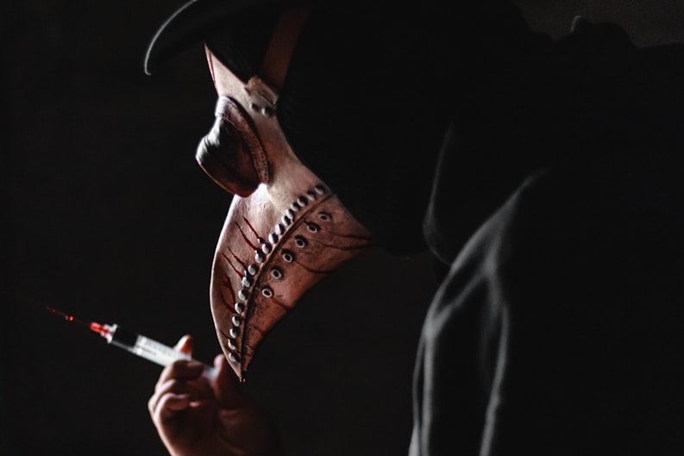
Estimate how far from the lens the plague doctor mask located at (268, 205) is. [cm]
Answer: 74.7 centimetres
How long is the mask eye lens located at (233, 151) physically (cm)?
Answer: 7.2 centimetres
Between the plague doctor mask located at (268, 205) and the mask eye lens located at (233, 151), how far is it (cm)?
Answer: 5.0 centimetres
